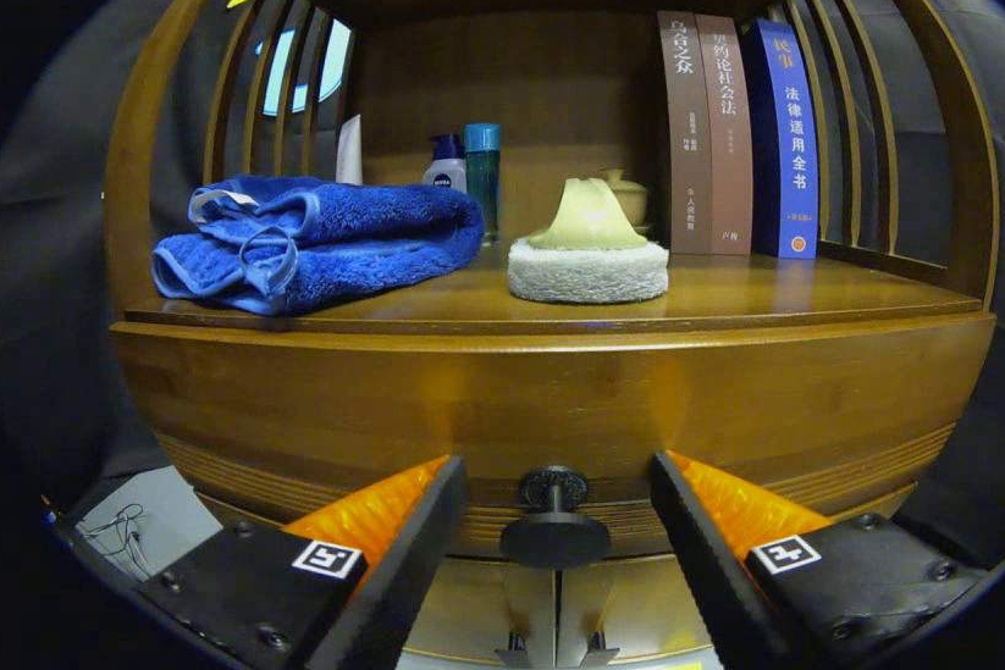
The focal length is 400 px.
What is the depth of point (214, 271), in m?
0.138
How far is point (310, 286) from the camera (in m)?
0.144
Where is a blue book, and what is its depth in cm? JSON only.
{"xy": [784, 132], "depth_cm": 26.4}
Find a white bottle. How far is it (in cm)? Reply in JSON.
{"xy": [447, 171], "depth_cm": 40.3}
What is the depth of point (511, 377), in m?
0.123
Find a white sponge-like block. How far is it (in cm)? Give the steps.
Location: (556, 275)
Opposite edges: (507, 269), (667, 274)
Size in the image = √((667 − 507)² + (274 − 269)²) = 160 px
Real size ≈ 6.8 cm
Distance from the camera = focal length × real size / size in the image = 400 × 6.8 / 160 = 17.0 cm
